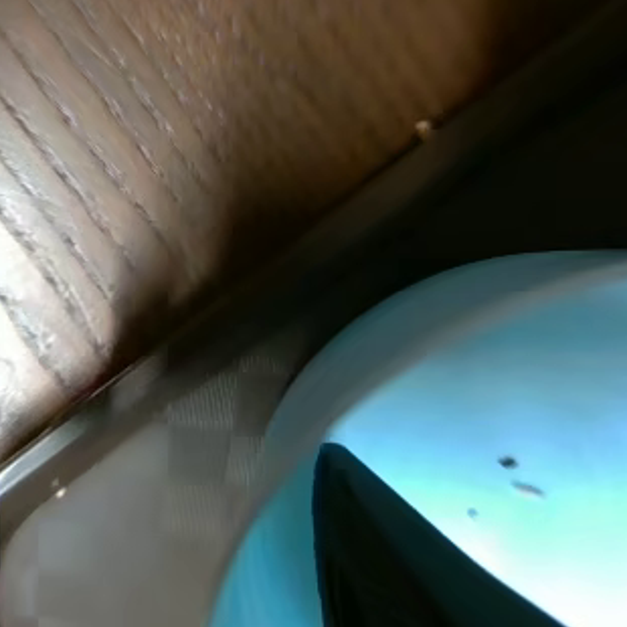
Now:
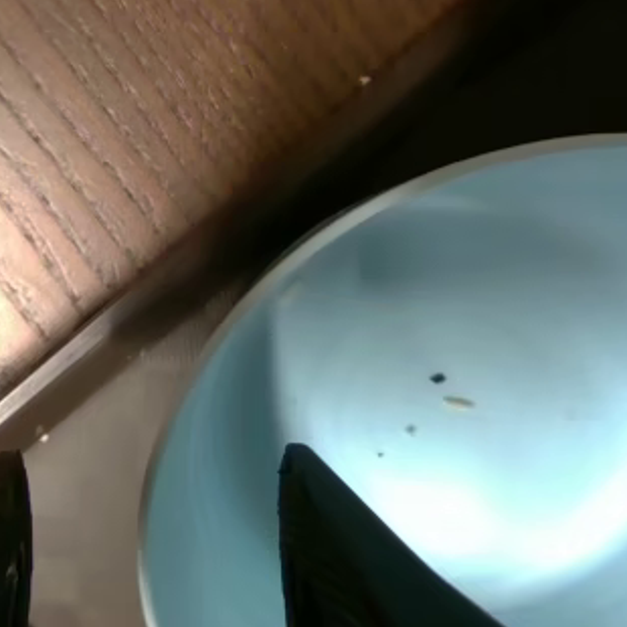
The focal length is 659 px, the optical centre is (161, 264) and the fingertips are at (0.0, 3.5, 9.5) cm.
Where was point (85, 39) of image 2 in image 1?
[120, 72]
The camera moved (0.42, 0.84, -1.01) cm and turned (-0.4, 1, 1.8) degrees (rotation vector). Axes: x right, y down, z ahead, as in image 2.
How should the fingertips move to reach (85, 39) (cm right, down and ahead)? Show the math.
Match in image 1: (120, 72)
Lens distortion: small
Without the rotation = (120, 72) rotated by (0.4, -1, -1.8) degrees = (102, 68)
Shift in y = 68 - 39 = 29 px
Pixels from centre = 68 - 264 = -196 px
Depth = (focal length * move down - pixels from centre * move ahead) / shift = (659 * 0.84 - (-196) * (-1.01)) / 29 = (553.56 - 197.96) / 29 = 355.6 / 29 = 12.3 cm
Right of the camera = (x - centre x) * depth / focal length = (85 - 161) * 12.3 / 659 = -1.4 cm
Down from the camera = (y - centre y) * depth / focal length = (39 - 264) * 12.3 / 659 = -4.2 cm
Offset = (right, down, depth) - fingertips = (-1.4, -4.2, 12.3) - (0.0, 3.5, 9.5) = (-1.4, -7.7, 2.8) cm
If I closed now, would that point be between the fingertips? no
